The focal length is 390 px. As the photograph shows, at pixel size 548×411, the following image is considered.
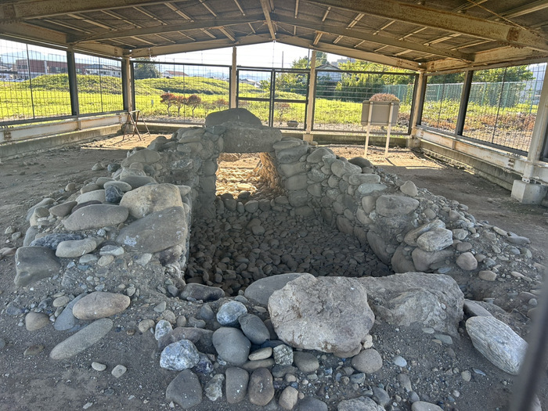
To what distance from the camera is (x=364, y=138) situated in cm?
1390

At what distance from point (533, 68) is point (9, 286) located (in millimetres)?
10354

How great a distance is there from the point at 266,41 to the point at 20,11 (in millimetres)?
7137

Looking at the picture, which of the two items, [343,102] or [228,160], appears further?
[343,102]

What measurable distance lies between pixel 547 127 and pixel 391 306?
6.23 m

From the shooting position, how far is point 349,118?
1480cm

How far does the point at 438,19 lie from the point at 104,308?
262 inches

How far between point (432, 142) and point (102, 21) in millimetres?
10068

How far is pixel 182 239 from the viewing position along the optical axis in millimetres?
3434

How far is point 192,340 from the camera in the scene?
2.38 m

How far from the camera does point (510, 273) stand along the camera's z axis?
3713 mm

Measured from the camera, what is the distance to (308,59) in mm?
15258

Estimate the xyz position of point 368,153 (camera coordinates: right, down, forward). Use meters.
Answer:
(2.96, -1.62, 12.13)

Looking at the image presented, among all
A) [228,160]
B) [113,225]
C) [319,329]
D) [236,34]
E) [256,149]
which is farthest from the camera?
[236,34]

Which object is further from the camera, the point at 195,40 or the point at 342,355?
the point at 195,40

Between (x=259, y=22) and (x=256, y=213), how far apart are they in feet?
21.3

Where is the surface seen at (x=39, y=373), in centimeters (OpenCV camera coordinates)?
(-131, 94, 217)

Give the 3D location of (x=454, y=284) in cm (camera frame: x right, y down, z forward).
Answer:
(148, 65, 317)

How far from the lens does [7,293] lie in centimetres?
290

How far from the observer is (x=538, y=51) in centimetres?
684

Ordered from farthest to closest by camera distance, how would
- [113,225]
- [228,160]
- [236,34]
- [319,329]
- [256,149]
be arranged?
[236,34] > [228,160] > [256,149] > [113,225] > [319,329]

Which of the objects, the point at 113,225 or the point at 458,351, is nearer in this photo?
the point at 458,351

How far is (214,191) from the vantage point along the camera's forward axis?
645 cm
